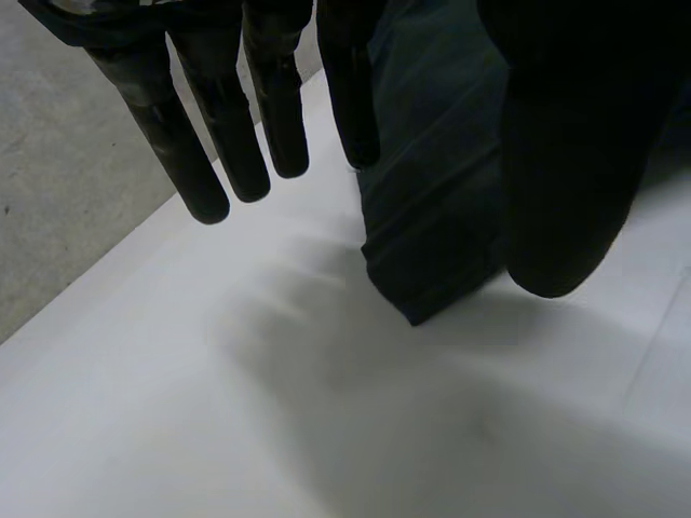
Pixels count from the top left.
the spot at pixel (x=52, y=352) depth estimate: 329 mm
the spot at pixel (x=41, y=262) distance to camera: 475 mm
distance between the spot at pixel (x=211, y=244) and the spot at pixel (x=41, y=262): 299 mm
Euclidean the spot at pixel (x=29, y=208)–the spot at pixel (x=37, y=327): 136 mm
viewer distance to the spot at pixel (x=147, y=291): 308 mm
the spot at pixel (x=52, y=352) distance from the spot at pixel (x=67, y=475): 181 mm
